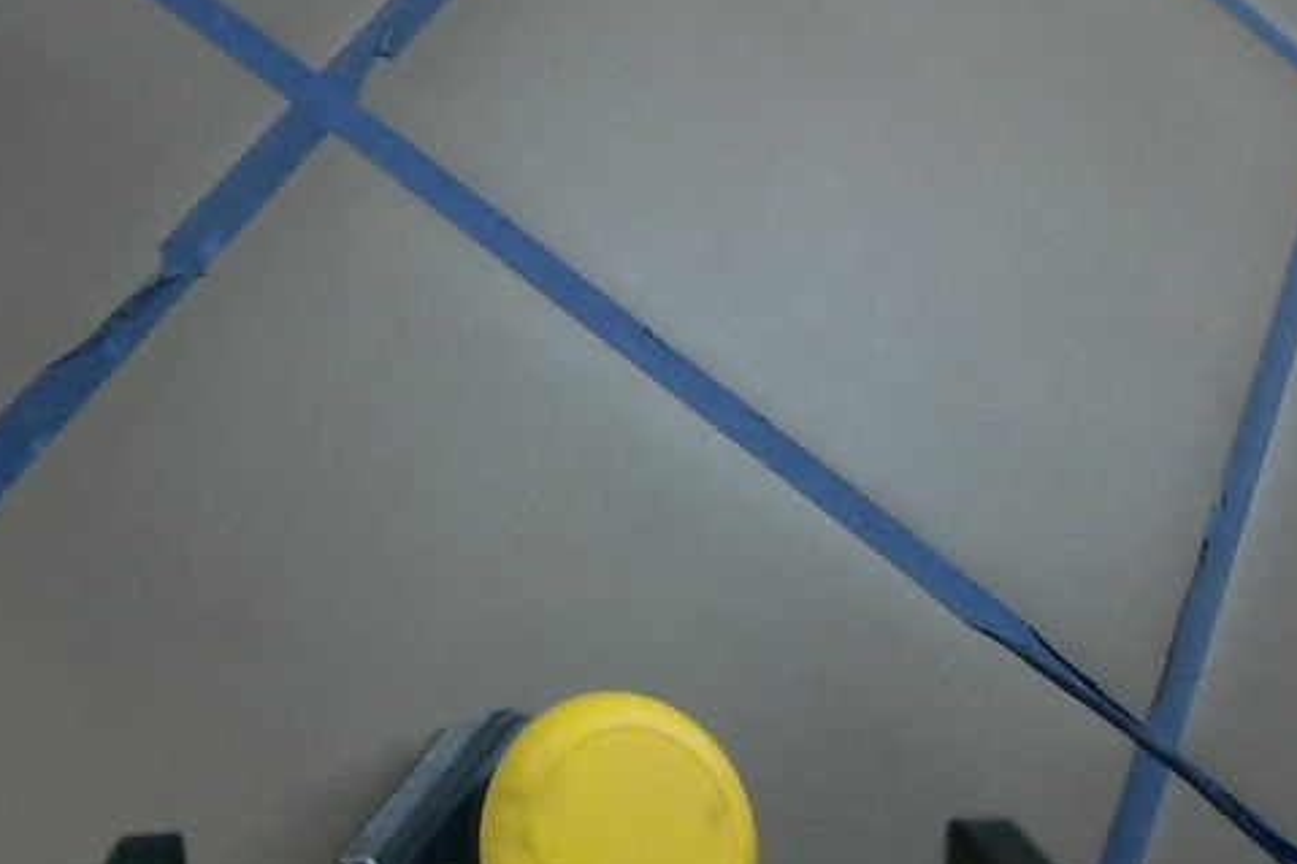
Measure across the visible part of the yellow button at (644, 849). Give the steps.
True span ~ 3.6 cm
Edges: (480, 849), (756, 849)
Span in the image = 756 - 480 = 276 px
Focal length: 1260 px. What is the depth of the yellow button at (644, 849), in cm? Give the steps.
Distance from the camera = focal length * true span / span in the image = 1260 * 3.6 / 276 = 16.4 cm
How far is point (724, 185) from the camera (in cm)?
30.0
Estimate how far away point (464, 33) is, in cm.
28.9
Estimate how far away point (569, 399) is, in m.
0.268
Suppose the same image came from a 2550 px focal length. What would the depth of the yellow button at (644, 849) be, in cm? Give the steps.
Distance from the camera = focal length * true span / span in the image = 2550 * 3.6 / 276 = 33.3 cm
